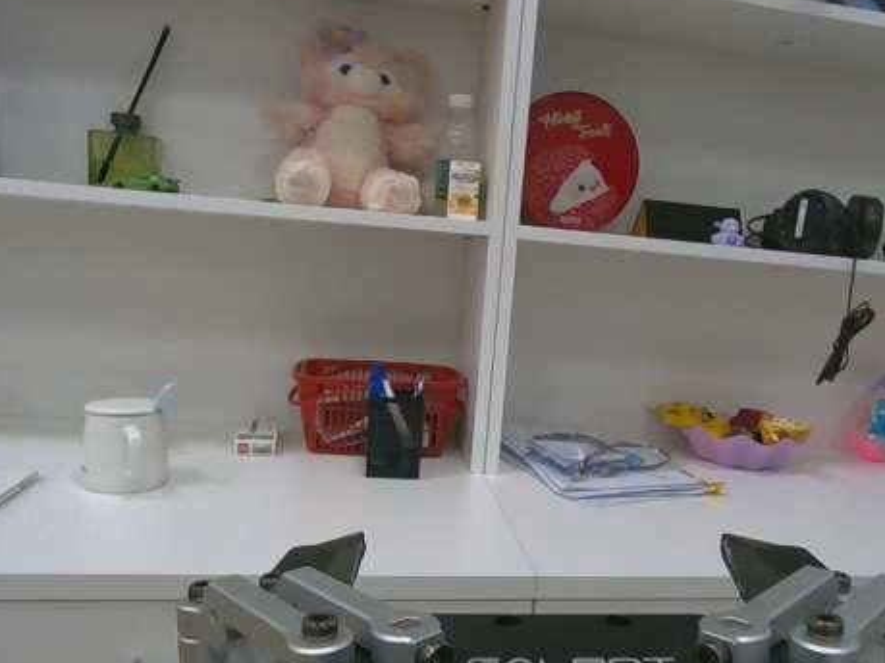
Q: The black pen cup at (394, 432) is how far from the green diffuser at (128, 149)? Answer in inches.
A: My estimate is 22.6 inches.
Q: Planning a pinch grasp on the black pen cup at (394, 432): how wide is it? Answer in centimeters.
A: 7.0 centimeters or so.
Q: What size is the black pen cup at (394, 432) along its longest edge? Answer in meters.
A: I make the black pen cup at (394, 432) about 0.116 meters.
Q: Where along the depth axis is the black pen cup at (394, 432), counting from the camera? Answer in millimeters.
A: Close to 987 millimeters.
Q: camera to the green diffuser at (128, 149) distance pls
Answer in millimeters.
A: That's 1080 millimeters.
